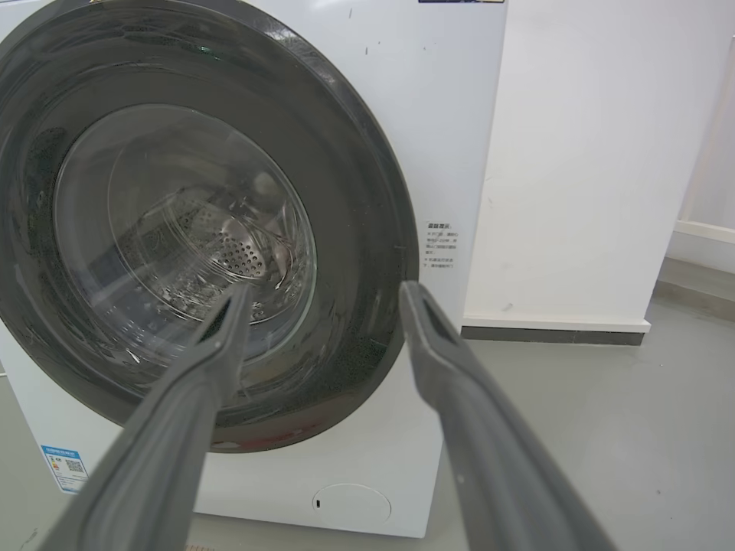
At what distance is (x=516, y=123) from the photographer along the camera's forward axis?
0.778 metres

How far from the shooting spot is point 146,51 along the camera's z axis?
0.292 meters

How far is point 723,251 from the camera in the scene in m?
1.312

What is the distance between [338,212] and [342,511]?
0.463 metres

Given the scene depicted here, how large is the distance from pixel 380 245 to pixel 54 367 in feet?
1.401

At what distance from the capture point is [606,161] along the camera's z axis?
31.43 inches

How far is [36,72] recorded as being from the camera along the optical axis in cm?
29.7

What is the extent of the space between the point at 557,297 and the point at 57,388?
986mm

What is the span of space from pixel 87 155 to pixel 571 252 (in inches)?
35.67

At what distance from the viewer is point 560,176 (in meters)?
0.817

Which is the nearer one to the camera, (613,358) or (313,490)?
(313,490)

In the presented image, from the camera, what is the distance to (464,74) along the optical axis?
1.058ft

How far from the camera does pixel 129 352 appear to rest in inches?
17.29

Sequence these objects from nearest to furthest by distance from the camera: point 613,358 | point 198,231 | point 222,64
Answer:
point 222,64
point 198,231
point 613,358

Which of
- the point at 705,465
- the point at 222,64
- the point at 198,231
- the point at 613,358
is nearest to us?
the point at 222,64

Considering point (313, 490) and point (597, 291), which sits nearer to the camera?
point (313, 490)

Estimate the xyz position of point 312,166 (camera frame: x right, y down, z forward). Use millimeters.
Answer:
(-48, -94, 324)

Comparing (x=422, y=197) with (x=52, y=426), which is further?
(x=52, y=426)

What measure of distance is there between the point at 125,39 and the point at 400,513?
2.137 feet

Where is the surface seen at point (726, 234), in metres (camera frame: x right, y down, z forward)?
(1.101, -0.126, 1.268)

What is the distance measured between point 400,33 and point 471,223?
0.173 m

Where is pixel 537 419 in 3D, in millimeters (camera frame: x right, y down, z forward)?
(338, 290, 808)

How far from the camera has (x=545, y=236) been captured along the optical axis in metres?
0.875
